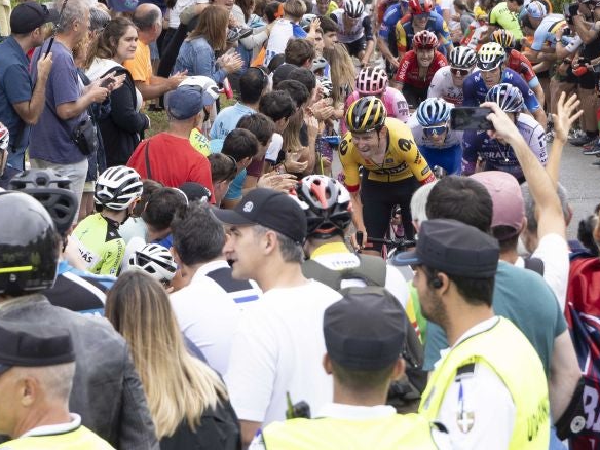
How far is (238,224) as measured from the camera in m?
5.66

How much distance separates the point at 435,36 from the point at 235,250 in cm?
1118

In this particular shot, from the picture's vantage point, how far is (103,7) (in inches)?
585

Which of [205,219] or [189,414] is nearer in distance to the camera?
[189,414]

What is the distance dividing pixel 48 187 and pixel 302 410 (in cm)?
248

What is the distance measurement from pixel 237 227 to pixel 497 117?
5.53 feet

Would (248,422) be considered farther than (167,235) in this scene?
No

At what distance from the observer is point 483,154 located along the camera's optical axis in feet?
35.4

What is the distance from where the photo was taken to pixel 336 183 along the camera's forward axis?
678 cm

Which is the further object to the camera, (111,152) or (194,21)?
(194,21)

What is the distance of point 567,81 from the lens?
730 inches

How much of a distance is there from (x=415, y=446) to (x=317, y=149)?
8662 mm

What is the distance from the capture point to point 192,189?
27.4ft

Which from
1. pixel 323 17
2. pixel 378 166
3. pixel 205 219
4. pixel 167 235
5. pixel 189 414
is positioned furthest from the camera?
pixel 323 17

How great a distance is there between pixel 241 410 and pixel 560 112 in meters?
2.98

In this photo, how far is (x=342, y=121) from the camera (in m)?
13.0

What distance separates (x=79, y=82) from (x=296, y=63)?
304 cm

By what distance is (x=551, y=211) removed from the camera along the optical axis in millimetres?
6272

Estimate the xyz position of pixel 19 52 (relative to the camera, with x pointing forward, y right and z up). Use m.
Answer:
(10.33, -1.96, 1.20)

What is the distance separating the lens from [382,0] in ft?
84.8

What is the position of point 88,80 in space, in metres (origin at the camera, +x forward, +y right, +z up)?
(11.10, -1.58, 1.08)

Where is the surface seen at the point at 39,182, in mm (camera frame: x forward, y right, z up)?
(6828, -1196, 197)

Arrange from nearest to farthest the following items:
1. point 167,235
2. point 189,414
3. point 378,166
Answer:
point 189,414, point 167,235, point 378,166
